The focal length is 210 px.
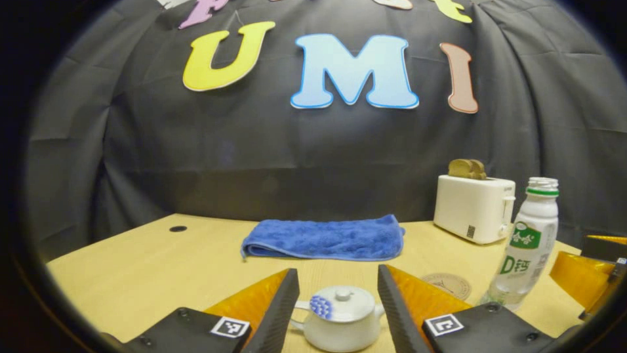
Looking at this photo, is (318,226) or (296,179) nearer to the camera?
(318,226)

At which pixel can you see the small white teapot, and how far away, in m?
[338,328], 0.136 m

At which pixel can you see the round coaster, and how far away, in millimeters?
[448,284], 230 millimeters

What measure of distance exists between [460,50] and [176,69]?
3.653ft

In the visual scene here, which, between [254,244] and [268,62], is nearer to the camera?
[254,244]

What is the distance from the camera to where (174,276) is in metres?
0.277

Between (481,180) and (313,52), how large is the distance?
0.678 metres

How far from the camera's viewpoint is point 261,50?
23.84 inches

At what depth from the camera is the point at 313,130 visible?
1.975 ft

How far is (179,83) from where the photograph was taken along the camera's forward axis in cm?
58.2

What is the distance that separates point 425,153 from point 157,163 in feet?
3.084

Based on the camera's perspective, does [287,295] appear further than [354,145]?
No

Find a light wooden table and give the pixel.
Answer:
[130, 273]

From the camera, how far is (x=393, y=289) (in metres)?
0.099

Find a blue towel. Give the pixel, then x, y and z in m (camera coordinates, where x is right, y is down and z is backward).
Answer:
(325, 239), at (0.024, 0.154, -0.430)

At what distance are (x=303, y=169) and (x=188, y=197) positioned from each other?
0.443 meters

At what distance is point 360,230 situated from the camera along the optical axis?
0.462 metres

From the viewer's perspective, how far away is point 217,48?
0.593m

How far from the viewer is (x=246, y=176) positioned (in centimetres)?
62.7

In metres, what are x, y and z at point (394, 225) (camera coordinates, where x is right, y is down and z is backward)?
(0.196, 0.137, -0.466)

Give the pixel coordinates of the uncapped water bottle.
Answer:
[525,244]

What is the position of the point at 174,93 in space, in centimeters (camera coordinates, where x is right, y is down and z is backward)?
(-52.1, -34.2, -58.4)
